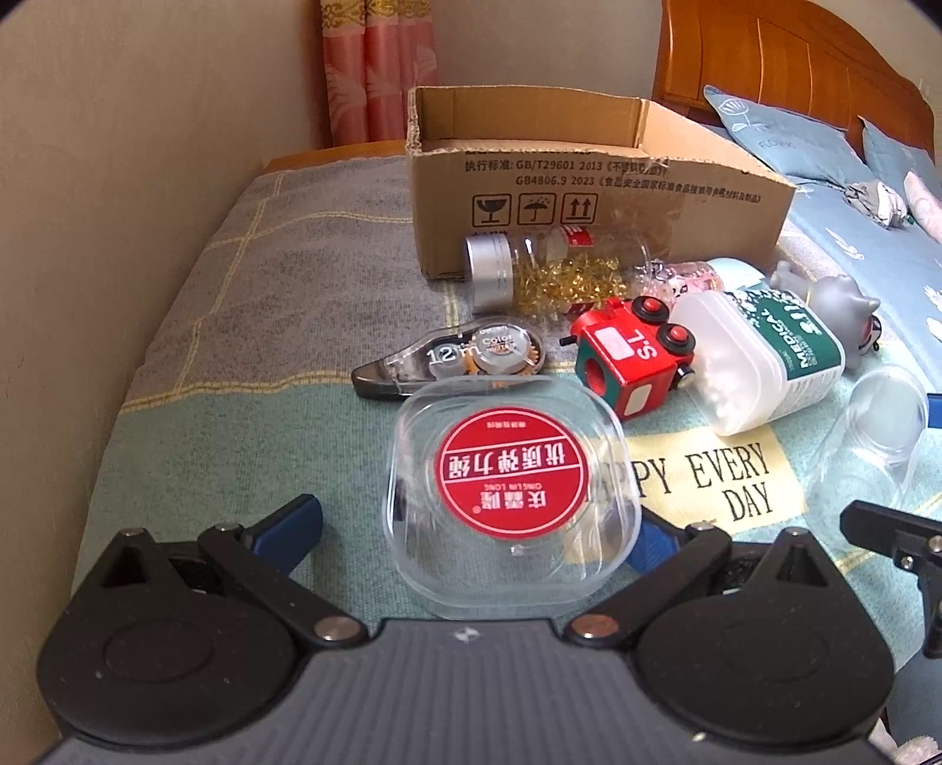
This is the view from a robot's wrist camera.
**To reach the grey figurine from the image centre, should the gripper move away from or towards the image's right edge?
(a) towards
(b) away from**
a

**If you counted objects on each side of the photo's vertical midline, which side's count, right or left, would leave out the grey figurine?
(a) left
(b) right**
a

